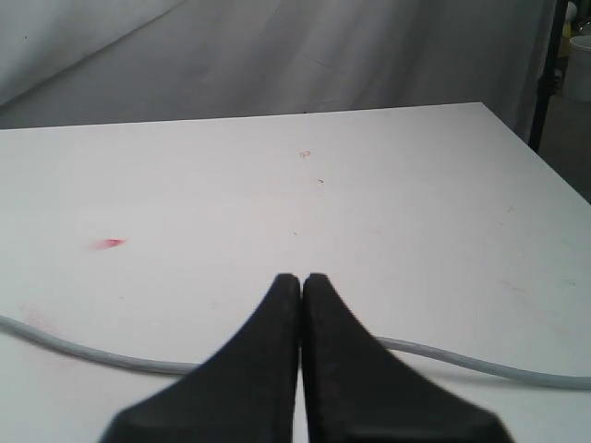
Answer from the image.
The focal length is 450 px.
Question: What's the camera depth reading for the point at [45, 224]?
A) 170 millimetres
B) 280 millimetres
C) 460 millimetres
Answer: C)

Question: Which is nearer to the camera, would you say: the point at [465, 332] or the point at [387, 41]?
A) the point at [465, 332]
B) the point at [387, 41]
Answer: A)

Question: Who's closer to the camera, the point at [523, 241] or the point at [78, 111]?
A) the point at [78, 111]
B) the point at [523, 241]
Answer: B)

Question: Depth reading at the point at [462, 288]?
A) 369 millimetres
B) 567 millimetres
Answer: A)

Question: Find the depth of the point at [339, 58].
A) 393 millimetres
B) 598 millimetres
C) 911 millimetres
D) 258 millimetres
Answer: C)

